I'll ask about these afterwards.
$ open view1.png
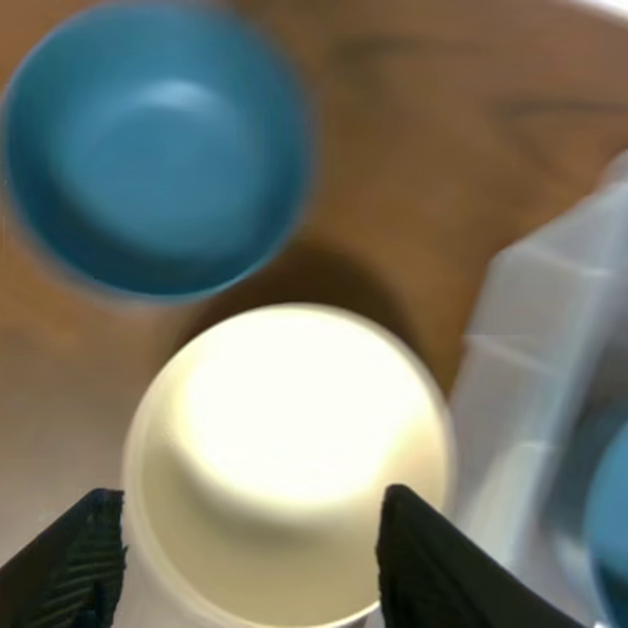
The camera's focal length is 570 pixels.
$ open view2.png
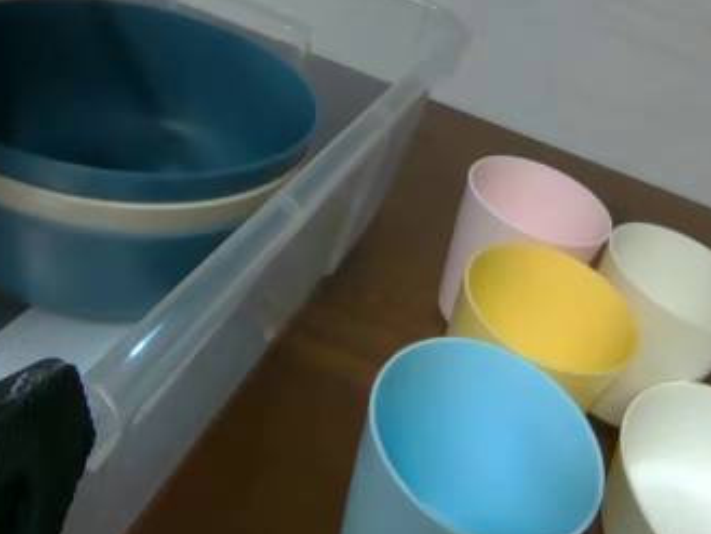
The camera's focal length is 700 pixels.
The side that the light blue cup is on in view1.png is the left.
